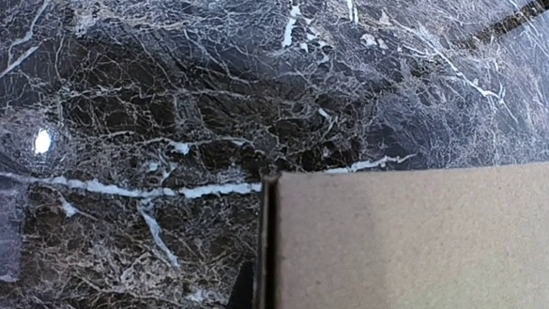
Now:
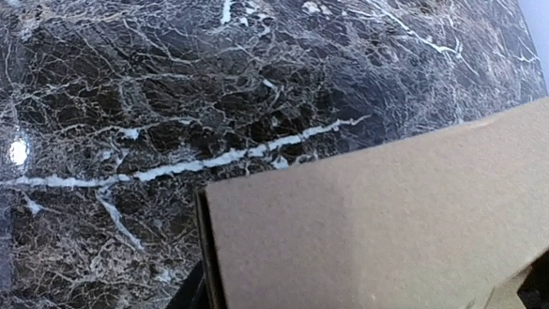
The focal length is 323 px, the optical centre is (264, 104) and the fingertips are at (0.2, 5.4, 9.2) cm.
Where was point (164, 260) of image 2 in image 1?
[199, 280]
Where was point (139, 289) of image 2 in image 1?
[168, 306]
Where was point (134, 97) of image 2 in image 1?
[188, 111]
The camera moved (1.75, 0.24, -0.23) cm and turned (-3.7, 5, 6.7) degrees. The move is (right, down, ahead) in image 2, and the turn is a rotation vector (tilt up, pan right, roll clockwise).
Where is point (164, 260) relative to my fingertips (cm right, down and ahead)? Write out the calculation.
Same point in image 1: (199, 280)
Lens distortion: too large to triangulate
Depth by eye ≈ 15.7 cm
Right of the camera ≈ -5.5 cm
Down from the camera ≈ 8.6 cm
Offset = (right, down, depth) − fingertips = (-5.5, 8.6, 15.7) − (0.2, 5.4, 9.2) = (-5.7, 3.2, 6.5) cm
Is that point where the fingertips would close? no
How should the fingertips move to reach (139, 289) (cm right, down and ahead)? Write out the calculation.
Same point in image 1: (168, 306)
Lens distortion: too large to triangulate
Depth by eye ≈ 14.6 cm
Right of the camera ≈ -6.8 cm
Down from the camera ≈ 10.1 cm
Offset = (right, down, depth) − fingertips = (-6.8, 10.1, 14.6) − (0.2, 5.4, 9.2) = (-7.0, 4.7, 5.4) cm
Is that point where the fingertips would close? no
